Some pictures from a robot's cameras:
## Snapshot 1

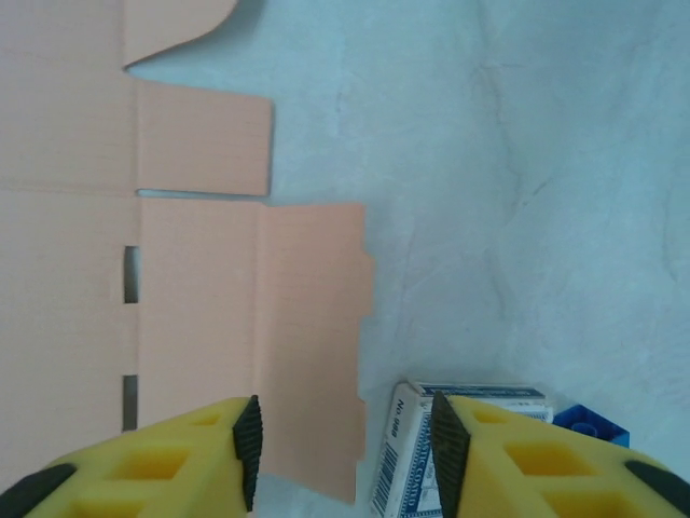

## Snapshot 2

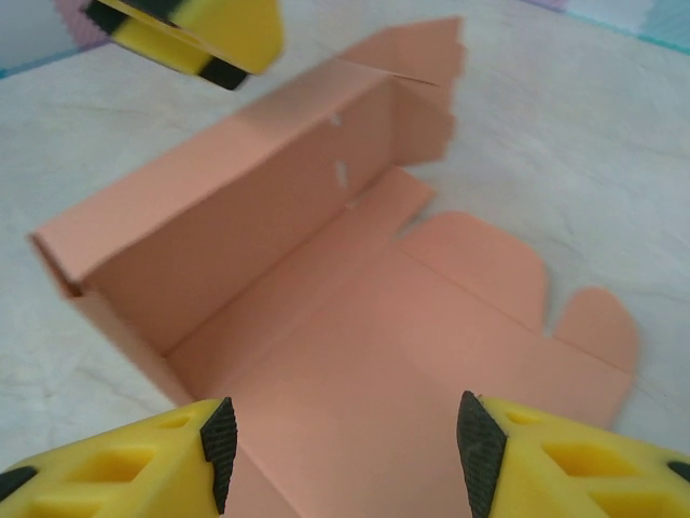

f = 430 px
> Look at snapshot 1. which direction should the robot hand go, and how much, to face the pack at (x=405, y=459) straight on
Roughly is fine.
1 inch to the right and 4 inches down to line up with the pack at (x=405, y=459).
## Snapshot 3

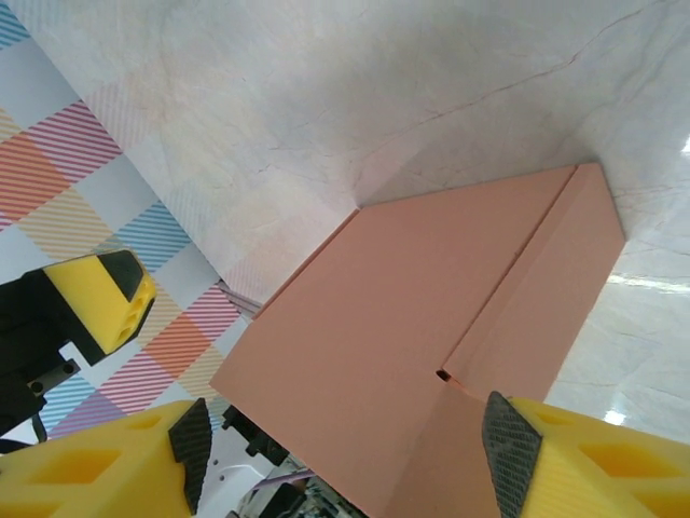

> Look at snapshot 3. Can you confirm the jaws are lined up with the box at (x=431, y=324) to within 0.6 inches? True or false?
false
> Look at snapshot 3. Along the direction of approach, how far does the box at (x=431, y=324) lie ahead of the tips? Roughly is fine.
The box at (x=431, y=324) is 2 inches ahead.
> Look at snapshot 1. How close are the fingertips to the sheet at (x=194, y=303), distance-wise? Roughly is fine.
The gap is 4 inches.
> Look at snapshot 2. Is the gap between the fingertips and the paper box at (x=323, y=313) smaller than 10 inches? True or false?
true
